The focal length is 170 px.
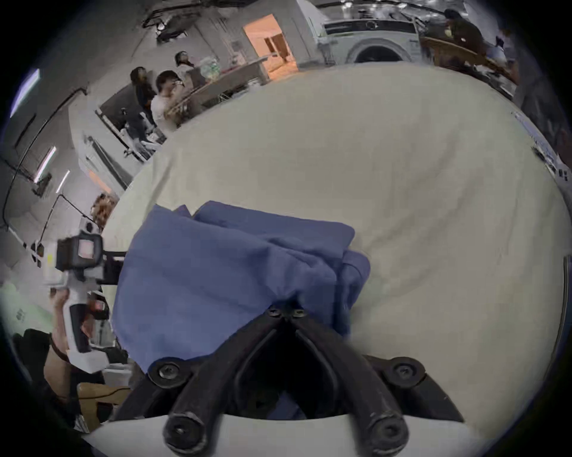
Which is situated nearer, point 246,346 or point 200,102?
point 246,346

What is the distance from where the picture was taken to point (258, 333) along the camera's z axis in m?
0.072

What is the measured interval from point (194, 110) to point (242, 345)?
1911 mm

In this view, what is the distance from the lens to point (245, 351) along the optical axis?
0.060 meters

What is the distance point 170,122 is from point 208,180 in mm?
1661

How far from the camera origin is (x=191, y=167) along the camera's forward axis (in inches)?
12.31

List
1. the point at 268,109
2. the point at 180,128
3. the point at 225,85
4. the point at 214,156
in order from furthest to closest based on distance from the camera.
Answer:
the point at 180,128, the point at 225,85, the point at 268,109, the point at 214,156

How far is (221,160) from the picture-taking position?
266mm

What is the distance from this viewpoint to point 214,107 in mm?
809

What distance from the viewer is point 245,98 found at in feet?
1.903

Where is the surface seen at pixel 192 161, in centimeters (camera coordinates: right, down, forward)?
(-21.6, -15.7, 33.5)

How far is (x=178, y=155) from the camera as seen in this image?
1.406 ft

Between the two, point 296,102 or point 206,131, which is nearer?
point 296,102

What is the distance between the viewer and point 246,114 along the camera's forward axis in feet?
1.251

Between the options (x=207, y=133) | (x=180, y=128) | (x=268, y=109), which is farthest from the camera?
(x=180, y=128)

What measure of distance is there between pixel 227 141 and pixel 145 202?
28.4 centimetres

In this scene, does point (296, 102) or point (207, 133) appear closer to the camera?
point (296, 102)

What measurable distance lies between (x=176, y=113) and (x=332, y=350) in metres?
1.868

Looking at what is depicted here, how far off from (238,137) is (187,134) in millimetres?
509

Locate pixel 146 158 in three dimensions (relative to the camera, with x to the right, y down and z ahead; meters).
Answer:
(-2.897, -1.473, 2.538)

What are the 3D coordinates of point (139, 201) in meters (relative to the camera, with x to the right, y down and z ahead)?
(-0.443, -0.082, 0.385)

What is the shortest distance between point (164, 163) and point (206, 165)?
35.9cm

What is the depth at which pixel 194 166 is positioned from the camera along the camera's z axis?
1.010 feet
